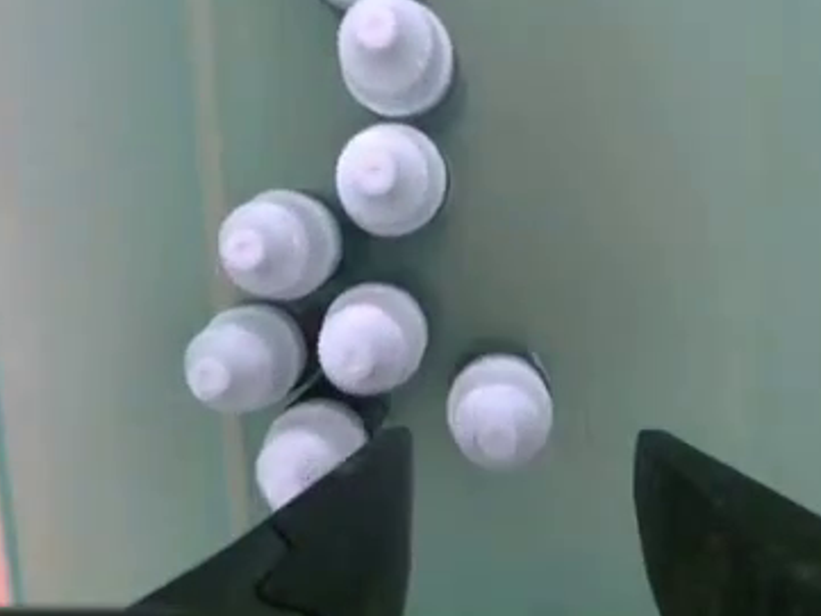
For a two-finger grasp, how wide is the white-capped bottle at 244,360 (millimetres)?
19
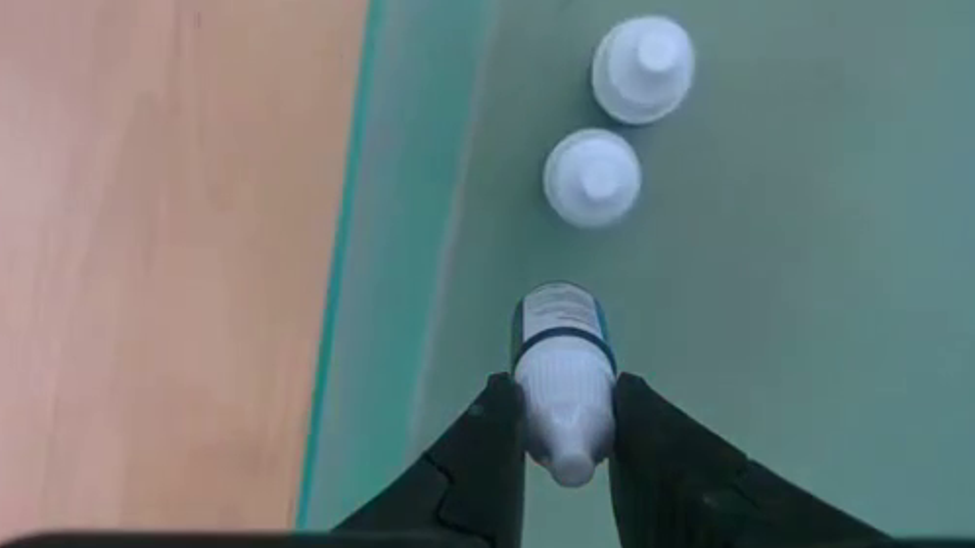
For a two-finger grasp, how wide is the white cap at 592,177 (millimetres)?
20
